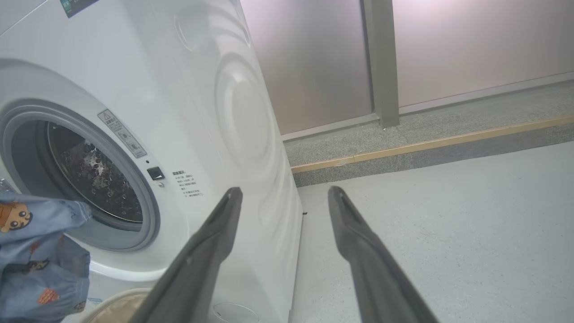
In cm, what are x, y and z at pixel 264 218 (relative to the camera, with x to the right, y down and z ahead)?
(-4.7, 13.3, 50.6)

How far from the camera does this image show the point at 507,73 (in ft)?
3.413

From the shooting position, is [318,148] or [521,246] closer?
[521,246]

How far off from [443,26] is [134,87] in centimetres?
128.9

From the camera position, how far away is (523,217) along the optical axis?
23.87 inches

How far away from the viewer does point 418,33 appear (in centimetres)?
102.4

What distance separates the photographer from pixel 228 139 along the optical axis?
1.325ft

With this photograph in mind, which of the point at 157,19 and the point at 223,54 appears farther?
the point at 223,54

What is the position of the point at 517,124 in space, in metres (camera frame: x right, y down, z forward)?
(0.921, -0.143, 0.832)

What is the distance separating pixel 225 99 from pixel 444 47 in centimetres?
115.9

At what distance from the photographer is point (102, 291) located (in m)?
0.565

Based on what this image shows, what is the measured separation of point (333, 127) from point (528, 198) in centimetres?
83.8

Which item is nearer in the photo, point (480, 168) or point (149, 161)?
point (149, 161)

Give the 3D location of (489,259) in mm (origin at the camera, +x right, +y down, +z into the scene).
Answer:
(525, 256, 540)

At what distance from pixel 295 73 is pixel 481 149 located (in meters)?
0.931

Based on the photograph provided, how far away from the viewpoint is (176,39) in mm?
301

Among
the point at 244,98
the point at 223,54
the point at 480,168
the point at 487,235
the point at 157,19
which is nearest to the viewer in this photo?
the point at 157,19

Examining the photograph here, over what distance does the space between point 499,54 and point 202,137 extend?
142.5 cm

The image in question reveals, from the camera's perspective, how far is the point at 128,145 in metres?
0.340

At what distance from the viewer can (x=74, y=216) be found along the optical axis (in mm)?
309

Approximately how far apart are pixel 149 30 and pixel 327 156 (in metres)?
0.885

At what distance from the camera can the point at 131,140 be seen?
13.22 inches

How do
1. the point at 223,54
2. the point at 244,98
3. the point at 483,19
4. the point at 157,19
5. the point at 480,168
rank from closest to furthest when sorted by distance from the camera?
the point at 157,19, the point at 223,54, the point at 244,98, the point at 480,168, the point at 483,19
